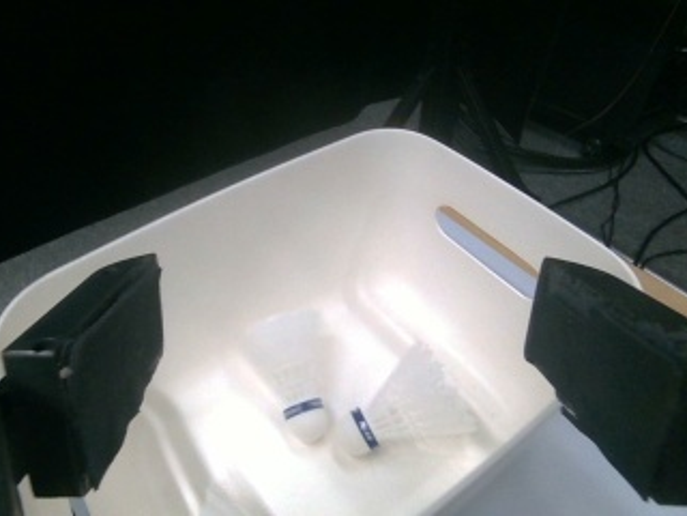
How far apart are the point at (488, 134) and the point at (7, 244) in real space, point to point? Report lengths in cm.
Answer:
135.1 centimeters.
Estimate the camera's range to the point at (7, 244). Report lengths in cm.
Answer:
111.1 centimeters.
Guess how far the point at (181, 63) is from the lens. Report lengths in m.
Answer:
1.110 meters.
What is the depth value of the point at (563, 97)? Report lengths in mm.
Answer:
1382 millimeters.
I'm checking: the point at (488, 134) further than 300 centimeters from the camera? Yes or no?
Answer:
No.
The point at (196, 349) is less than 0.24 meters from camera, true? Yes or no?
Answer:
No.
